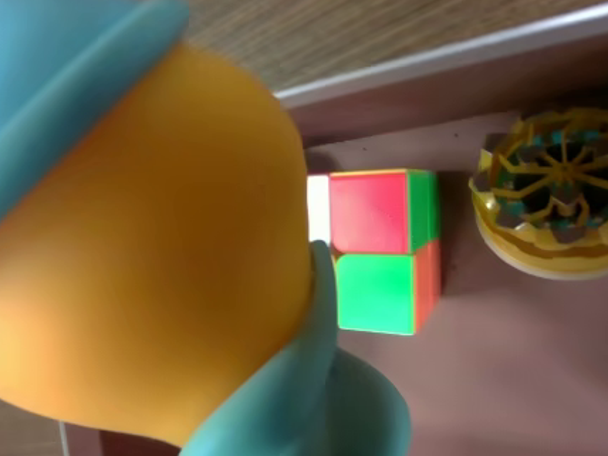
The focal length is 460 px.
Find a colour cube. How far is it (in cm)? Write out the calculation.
Pixel: (372, 208)
Edges: (374, 171), (374, 331)
Size in the image = 331 − 171 = 160 px
Physical size ≈ 4.9 cm
Distance from the camera = focal length × physical size / size in the image = 460 × 4.9 / 160 = 14.1 cm
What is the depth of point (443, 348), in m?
0.181
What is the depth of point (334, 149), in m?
0.195
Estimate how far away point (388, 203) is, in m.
0.135
